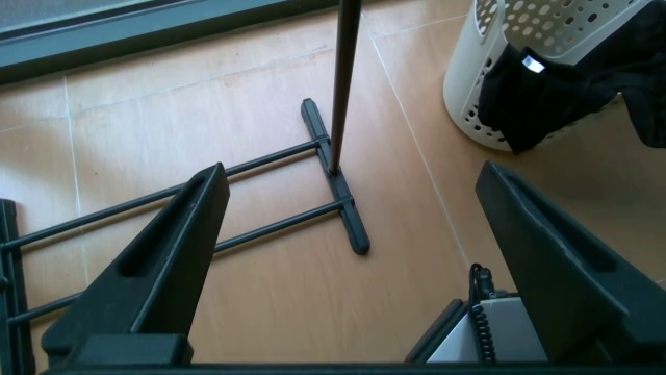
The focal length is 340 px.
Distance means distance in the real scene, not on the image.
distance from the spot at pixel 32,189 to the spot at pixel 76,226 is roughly 16.6 centimeters
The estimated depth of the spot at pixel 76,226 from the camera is 77.2 centimeters.
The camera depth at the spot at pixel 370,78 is 93.3 centimeters.
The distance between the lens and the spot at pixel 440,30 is 99.2 centimeters.
